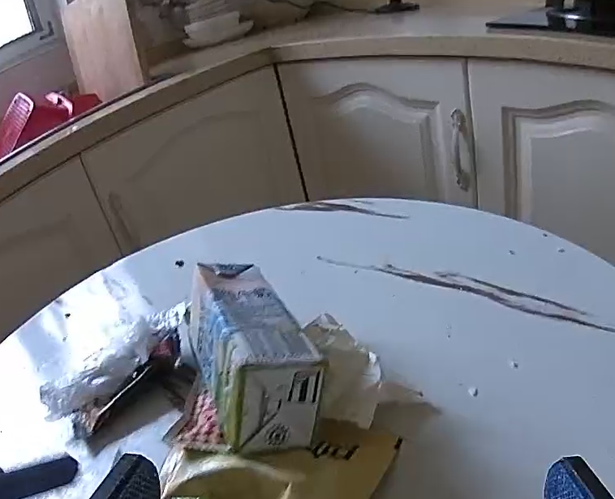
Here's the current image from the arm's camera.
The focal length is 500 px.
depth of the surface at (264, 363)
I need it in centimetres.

19.5 cm

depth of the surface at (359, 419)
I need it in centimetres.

22.1 cm

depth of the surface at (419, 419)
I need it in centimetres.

23.2 cm

